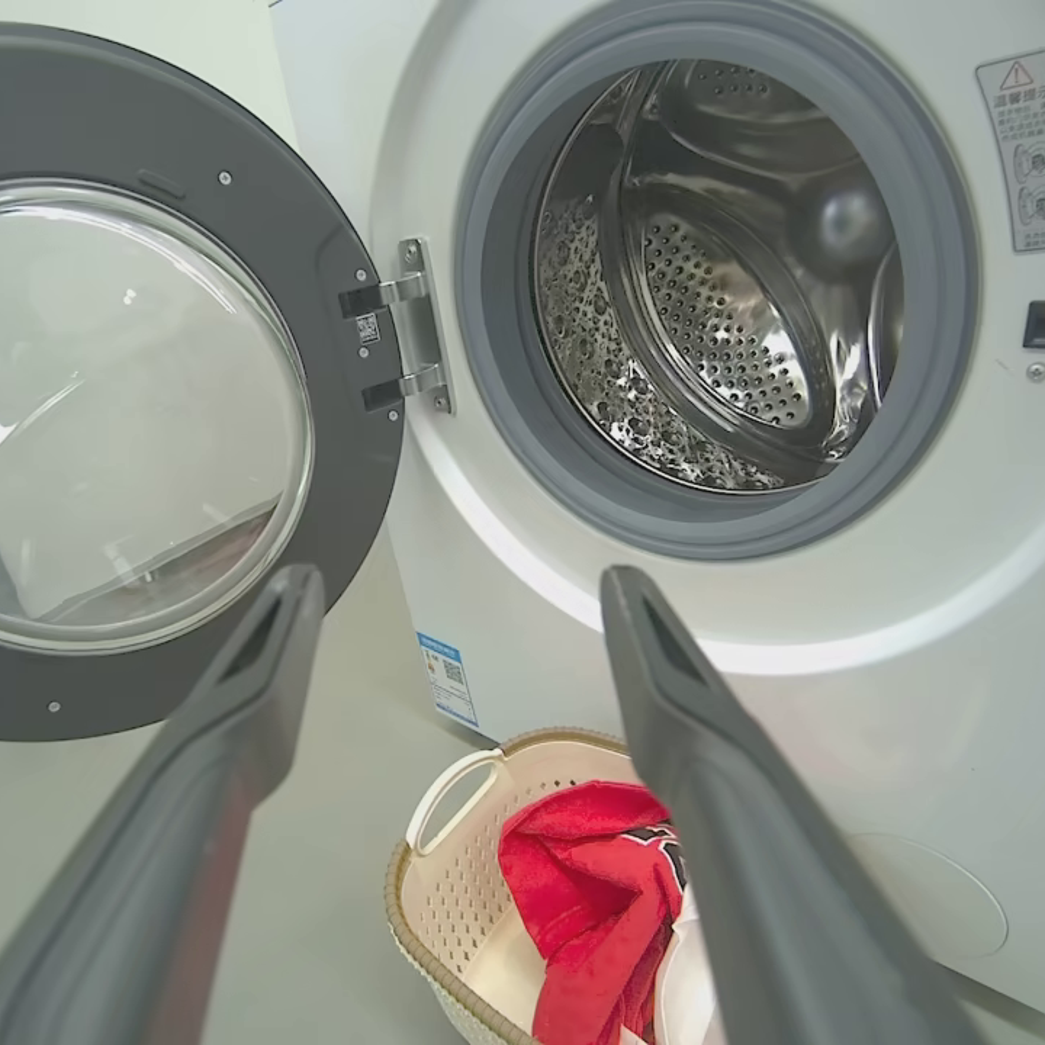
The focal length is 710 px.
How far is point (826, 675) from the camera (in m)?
0.451
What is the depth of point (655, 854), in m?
0.483
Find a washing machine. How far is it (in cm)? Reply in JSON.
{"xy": [960, 331], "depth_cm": 33.6}
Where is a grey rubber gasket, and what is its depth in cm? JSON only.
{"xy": [675, 520], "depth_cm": 49.8}
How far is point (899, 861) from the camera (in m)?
0.480
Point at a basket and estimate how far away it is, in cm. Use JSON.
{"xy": [456, 923], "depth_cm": 57.2}
